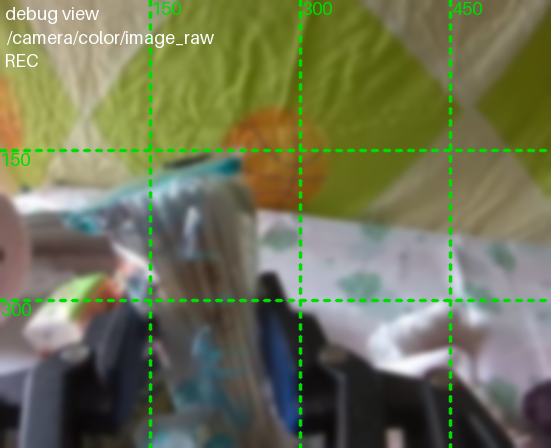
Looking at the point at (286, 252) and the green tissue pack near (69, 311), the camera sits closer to the green tissue pack near (69, 311).
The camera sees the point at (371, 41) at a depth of 15 inches.
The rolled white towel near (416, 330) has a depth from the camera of 10 inches.
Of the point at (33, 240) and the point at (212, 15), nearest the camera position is the point at (33, 240).
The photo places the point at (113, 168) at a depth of 22 inches.
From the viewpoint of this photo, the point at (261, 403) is 4 inches away.
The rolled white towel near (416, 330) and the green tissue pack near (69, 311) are 9 inches apart.
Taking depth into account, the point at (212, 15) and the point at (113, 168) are 12 inches apart.
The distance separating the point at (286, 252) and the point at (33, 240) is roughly 11 inches.
